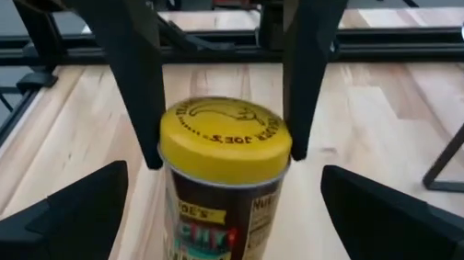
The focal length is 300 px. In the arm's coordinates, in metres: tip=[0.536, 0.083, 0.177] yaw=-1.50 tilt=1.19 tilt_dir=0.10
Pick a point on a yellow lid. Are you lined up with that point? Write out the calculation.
Yellow lid: at (225, 136)
Spot straight below the gripper: (227, 176)
Error right in the picture ≈ 0.000 m
Error up in the picture ≈ 0.001 m
Picture right, in the arm's axes = (cos(yaw), sin(yaw)) = (cos(-1.50), sin(-1.50)) = (0.071, -0.997)
Picture up, in the arm's axes = (-sin(yaw), cos(yaw)) = (0.997, 0.071)
Move = error right × picture right + error up × picture up = 0.000 × (0.071, -0.997) + 0.001 × (0.997, 0.071) = (0.001, 0.000) m
Goal = tip + move = (0.536, 0.083) + (0.001, 0.000) = (0.537, 0.083) m
Length of the move = √(0.001² + 0.000²) = 0.001 m
Lined up (within 0.02 m)? 0.001 < 0.02, so yes
